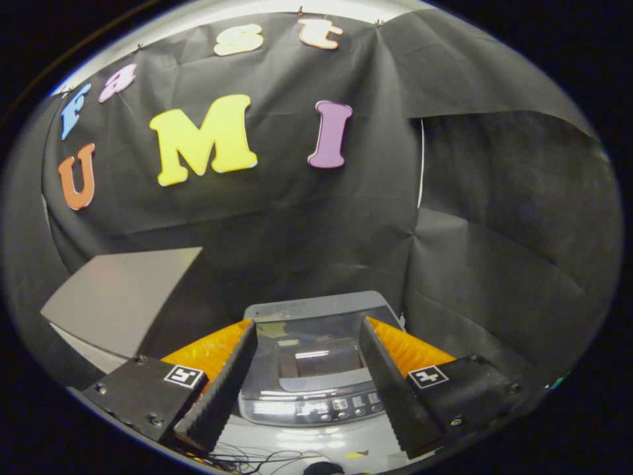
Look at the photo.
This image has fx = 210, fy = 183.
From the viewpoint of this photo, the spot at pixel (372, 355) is 4.3 inches away.
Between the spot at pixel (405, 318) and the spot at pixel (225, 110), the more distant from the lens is the spot at pixel (405, 318).
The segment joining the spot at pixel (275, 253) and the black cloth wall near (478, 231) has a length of 29.5 inches.
